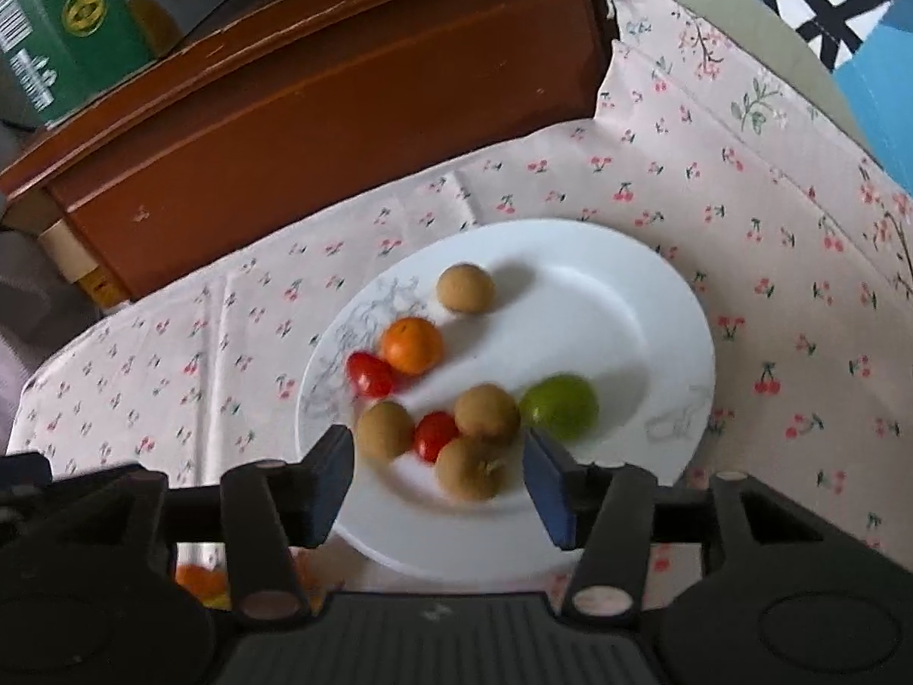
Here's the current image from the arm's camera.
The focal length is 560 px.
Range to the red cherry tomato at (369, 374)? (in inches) 11.0 in.
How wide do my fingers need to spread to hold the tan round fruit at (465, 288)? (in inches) 1.2 in.
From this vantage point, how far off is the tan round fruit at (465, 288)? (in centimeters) 28.8 cm.
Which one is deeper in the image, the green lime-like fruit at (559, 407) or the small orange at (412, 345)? The small orange.
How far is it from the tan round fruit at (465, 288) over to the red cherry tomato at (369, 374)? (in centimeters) 6.5 cm.
